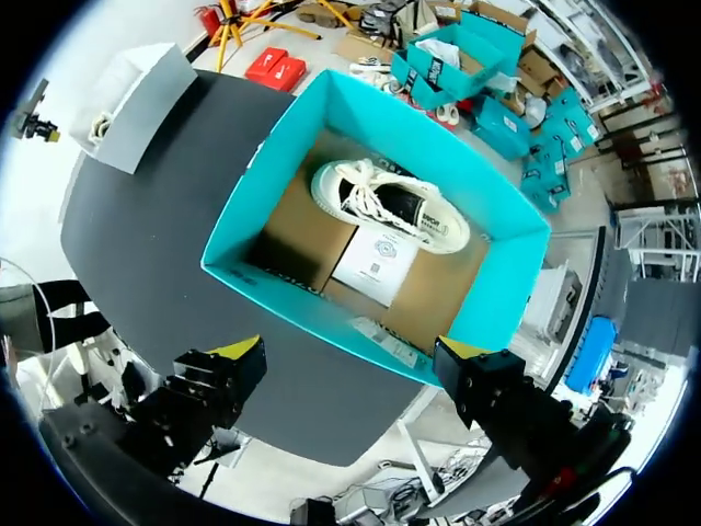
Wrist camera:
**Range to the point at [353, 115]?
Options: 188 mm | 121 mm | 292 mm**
292 mm

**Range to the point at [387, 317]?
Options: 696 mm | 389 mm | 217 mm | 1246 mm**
389 mm

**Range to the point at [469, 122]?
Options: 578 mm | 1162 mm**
1162 mm

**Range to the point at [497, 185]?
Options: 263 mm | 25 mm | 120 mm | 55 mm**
263 mm

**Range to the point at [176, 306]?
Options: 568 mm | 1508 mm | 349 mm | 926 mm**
349 mm

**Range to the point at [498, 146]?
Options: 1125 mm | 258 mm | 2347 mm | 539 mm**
1125 mm

